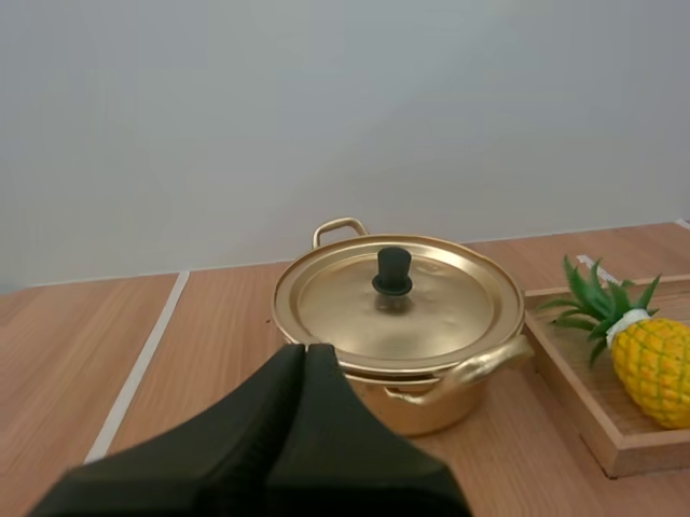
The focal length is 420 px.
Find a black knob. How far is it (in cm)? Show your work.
Pixel: (391, 282)
Edges: (391, 247), (391, 295)
Span in pixels = 295 - 247 = 48 px
True span ≈ 3.3 cm
Distance = focal length × true span / span in pixels = 420 × 3.3 / 48 = 28.9 cm
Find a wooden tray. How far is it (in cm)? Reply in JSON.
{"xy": [629, 444], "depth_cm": 23.2}
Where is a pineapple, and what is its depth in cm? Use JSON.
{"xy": [650, 349], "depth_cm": 24.8}
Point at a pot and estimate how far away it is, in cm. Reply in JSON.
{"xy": [421, 315], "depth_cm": 26.6}
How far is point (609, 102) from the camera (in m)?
0.45
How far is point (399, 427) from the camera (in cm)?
26.2
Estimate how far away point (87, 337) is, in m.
0.39
